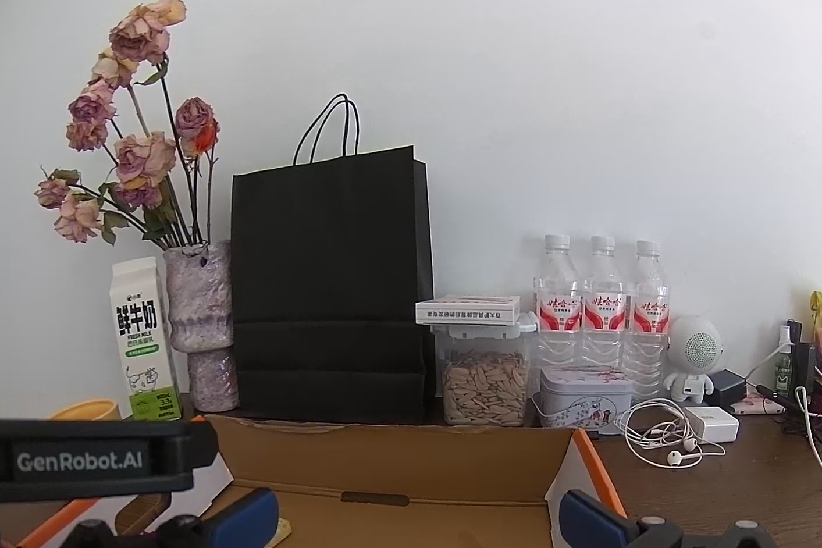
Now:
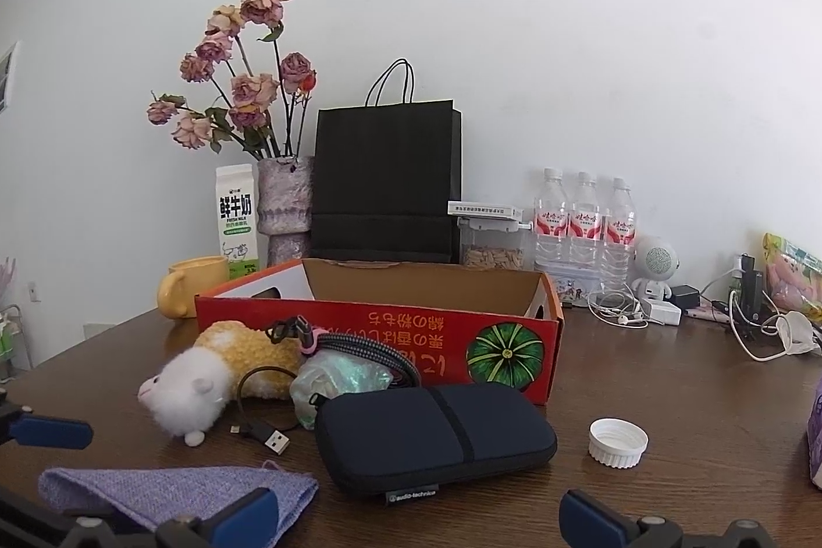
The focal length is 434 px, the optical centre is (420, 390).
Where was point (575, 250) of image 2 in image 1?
[593, 347]
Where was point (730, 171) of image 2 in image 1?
[770, 216]
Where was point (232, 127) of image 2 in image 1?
[132, 207]
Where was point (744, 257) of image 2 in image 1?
[791, 324]
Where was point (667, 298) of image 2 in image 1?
[710, 396]
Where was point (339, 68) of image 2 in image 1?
[262, 113]
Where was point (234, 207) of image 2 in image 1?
[134, 320]
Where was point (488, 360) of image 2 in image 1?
out of view
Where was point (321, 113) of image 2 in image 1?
[236, 180]
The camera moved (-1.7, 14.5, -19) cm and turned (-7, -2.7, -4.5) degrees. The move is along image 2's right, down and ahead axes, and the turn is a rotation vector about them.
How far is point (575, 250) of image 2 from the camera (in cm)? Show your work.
Same point in image 1: (593, 347)
Lens distortion: too large to triangulate
Depth by eye ≈ 69.3 cm
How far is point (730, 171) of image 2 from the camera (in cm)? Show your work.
Same point in image 1: (770, 216)
Lens distortion: too large to triangulate
Depth by eye ≈ 59.1 cm
